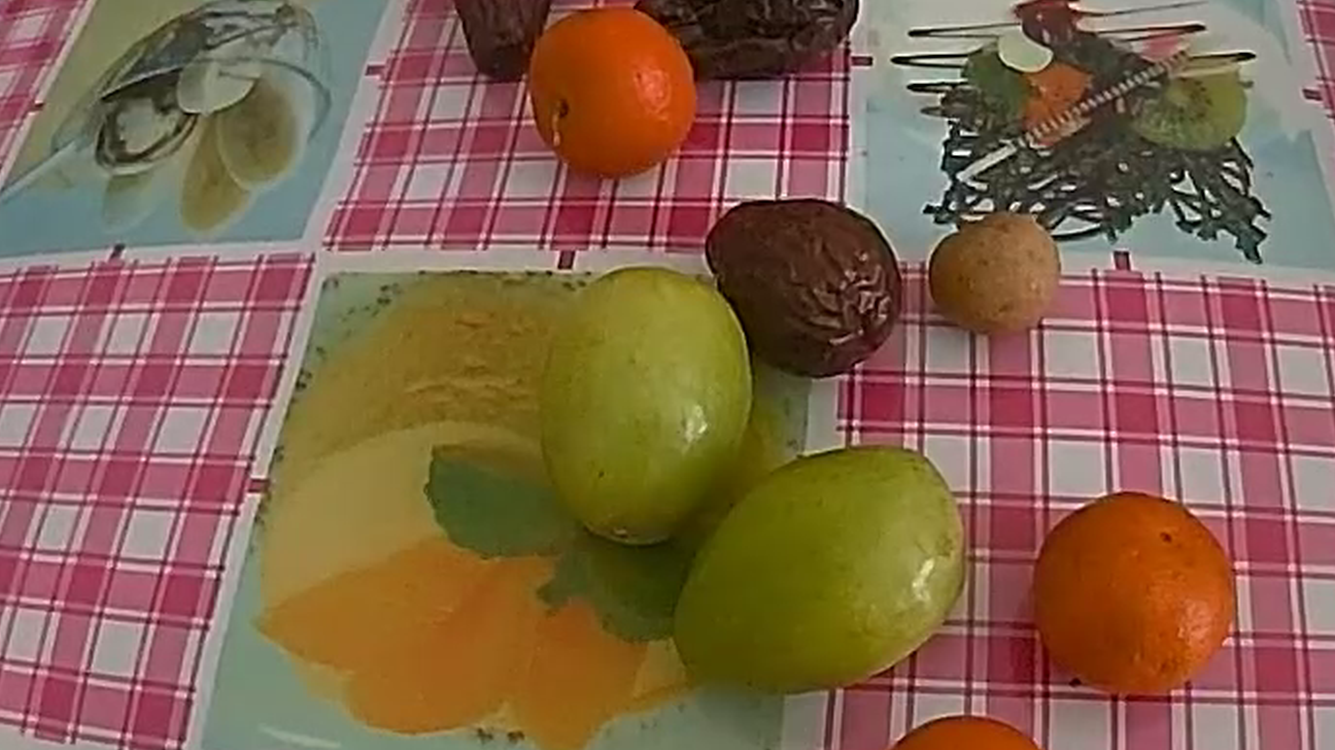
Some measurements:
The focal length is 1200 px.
the orange seen at (x=1129, y=589) / the dark wrinkled fruit seen at (x=807, y=272) distance: 8.3 centimeters
the dark wrinkled fruit seen at (x=807, y=272)_width: 3.2 centimeters
shallower of the small brown fruit seen at (x=1001, y=265) and the orange seen at (x=1129, y=589): the orange
